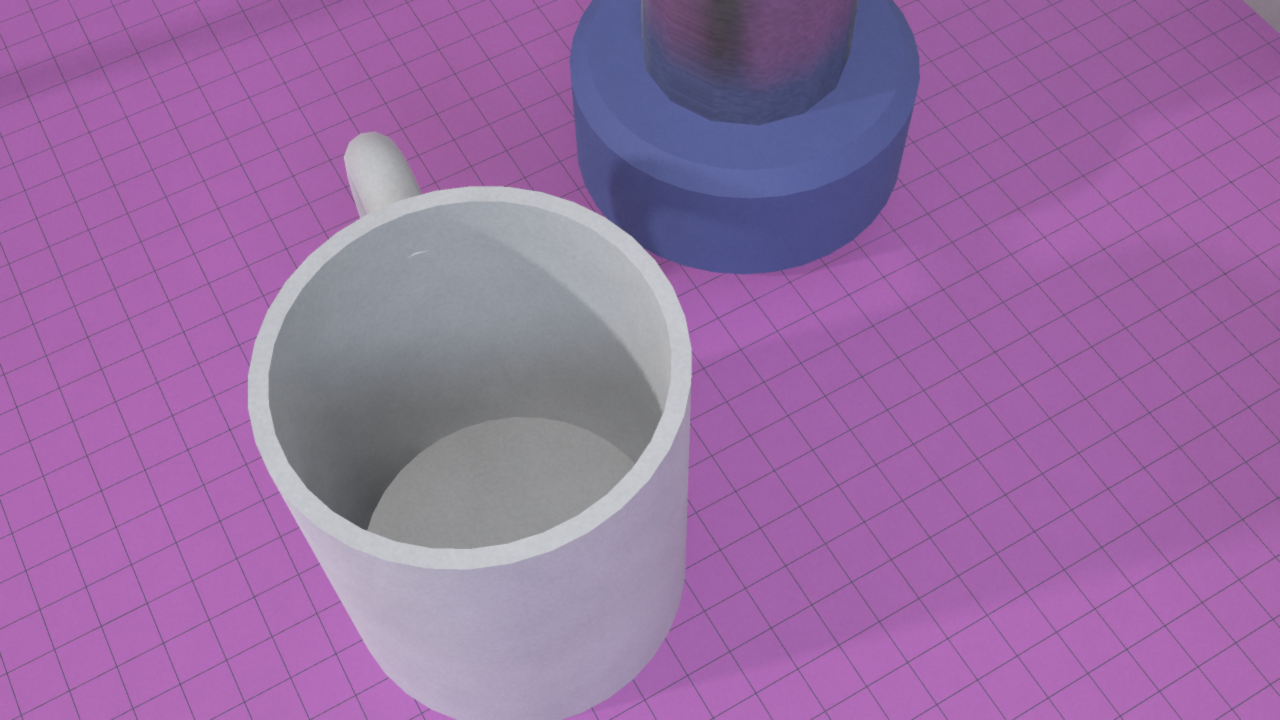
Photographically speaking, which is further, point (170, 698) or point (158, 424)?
point (158, 424)

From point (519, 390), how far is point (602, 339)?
34 mm

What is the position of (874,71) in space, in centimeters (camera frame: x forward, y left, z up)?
(28.7, -4.9, 6.0)

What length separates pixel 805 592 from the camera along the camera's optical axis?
0.872 feet

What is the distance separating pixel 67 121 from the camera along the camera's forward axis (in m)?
0.33

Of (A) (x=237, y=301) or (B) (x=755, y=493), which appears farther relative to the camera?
(A) (x=237, y=301)

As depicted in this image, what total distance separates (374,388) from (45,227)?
0.12m

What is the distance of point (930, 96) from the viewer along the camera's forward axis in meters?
0.33

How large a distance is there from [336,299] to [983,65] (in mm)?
184

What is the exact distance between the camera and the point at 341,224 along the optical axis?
31.3 centimetres

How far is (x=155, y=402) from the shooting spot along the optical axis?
29.0 cm

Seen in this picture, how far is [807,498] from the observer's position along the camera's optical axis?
10.87 inches

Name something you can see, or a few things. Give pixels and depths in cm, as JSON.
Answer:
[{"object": "mug", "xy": [483, 437], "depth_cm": 28.0}]

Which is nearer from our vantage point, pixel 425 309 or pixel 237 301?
pixel 425 309

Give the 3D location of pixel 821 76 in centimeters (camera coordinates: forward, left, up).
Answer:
(27.7, -3.6, 5.7)

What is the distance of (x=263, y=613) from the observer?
265mm

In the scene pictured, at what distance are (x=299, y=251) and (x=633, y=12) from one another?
0.300 feet

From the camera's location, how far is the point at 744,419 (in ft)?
0.94
